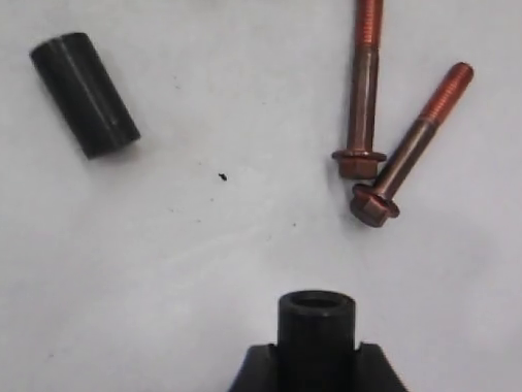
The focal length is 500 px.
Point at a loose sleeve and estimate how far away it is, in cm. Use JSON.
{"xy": [83, 93], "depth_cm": 14.5}
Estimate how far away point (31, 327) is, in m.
0.168
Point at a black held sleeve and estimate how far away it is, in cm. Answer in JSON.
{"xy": [316, 361], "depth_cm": 10.4}
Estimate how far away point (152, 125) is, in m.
0.168
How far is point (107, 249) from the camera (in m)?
0.171
